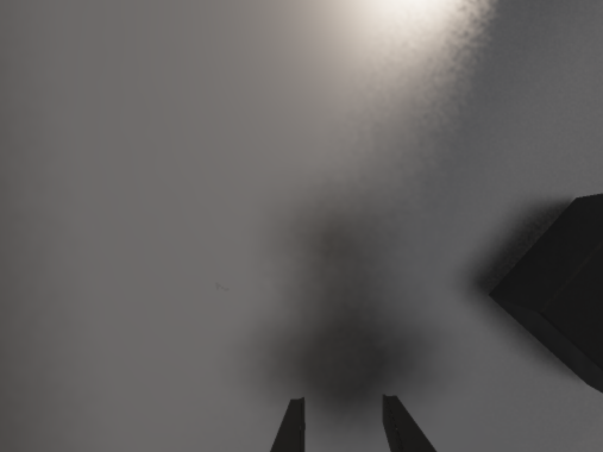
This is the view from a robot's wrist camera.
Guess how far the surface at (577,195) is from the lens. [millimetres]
145
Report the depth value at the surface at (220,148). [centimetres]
15.1
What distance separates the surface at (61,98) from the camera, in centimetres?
15.3
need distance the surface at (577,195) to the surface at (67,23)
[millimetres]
151
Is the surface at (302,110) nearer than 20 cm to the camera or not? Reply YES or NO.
YES
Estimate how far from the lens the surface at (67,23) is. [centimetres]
15.4
